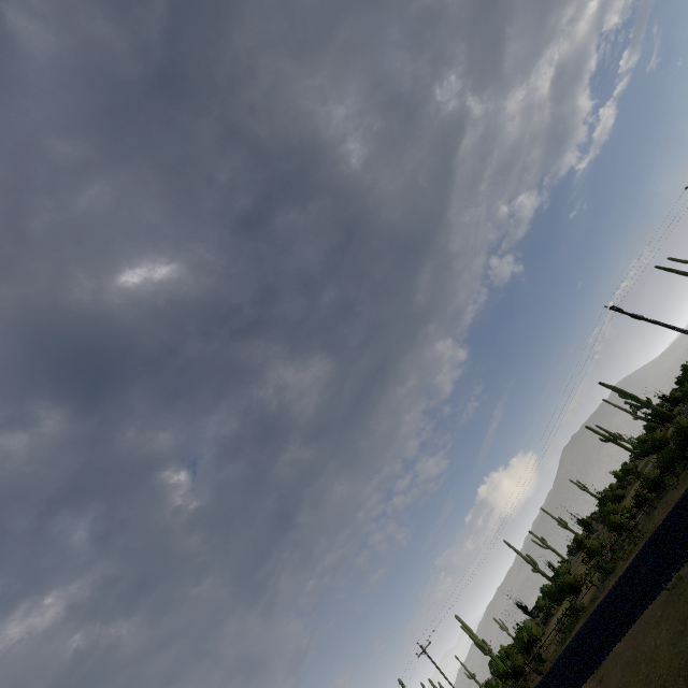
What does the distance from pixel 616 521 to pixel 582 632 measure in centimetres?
1259

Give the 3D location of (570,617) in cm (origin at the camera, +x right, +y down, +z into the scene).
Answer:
(1883, 2277, 2862)

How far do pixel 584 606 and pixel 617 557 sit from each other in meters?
4.53

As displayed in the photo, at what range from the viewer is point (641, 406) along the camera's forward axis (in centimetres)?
4369

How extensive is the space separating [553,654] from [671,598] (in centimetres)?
2070

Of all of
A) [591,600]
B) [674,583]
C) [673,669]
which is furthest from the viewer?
[591,600]

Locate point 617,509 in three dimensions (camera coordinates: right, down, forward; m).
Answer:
(29.18, 17.60, 36.69)

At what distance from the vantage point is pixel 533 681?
91.1ft

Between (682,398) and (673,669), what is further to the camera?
(682,398)

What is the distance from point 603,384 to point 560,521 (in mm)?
43154

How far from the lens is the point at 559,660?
76.3 feet

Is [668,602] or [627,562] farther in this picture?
[627,562]

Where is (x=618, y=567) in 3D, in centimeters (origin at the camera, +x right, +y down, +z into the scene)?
(1876, 1524, 2350)

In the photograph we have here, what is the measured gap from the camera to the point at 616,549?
25.8 meters

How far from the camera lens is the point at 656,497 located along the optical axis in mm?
24703

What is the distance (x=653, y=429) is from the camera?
5503 cm

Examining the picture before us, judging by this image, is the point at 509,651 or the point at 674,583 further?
the point at 509,651

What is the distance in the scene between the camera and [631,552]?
2270 centimetres

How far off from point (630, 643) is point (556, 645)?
717 inches

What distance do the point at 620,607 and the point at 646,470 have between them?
29.9 meters

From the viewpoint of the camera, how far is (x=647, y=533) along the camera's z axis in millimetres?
21547

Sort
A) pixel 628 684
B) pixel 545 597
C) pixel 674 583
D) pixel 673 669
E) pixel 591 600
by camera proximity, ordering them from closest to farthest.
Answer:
pixel 673 669 < pixel 628 684 < pixel 674 583 < pixel 591 600 < pixel 545 597

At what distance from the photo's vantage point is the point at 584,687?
15.7m
